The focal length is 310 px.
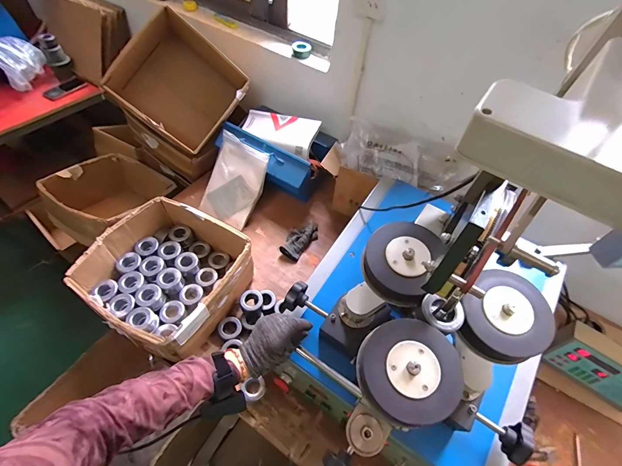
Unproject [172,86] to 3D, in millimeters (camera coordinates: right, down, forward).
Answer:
(-523, -556, 1182)

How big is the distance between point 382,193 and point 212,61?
2.803 feet

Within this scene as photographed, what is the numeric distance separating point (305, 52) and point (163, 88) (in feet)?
1.833

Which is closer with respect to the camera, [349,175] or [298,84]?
[349,175]

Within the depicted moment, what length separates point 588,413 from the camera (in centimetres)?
80.2

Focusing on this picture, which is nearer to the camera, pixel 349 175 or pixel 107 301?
pixel 107 301

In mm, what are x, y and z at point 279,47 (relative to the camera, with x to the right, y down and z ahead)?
(-104, -619, 1045)

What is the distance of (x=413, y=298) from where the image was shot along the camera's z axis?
48.6cm

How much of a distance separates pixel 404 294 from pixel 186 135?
1.254m

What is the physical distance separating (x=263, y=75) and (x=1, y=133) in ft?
3.134

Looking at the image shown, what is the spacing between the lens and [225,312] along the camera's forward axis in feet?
2.738

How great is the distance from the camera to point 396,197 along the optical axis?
0.812 m

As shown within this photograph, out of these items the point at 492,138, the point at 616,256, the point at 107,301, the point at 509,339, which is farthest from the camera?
the point at 107,301

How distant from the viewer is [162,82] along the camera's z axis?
1.145 meters

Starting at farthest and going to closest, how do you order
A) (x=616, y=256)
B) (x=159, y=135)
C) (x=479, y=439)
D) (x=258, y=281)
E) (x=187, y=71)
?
(x=187, y=71) > (x=159, y=135) > (x=258, y=281) > (x=616, y=256) > (x=479, y=439)

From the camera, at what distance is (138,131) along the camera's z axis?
43.70 inches

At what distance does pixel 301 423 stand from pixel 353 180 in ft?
2.265

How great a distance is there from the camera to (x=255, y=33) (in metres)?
1.078

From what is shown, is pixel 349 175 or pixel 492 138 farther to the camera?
pixel 349 175

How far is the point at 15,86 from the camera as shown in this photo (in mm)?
1273

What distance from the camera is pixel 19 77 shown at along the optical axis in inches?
48.76

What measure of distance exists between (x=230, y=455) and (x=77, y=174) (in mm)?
1215

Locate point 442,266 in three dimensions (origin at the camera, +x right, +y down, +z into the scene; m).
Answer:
(0.166, 0.042, 0.396)
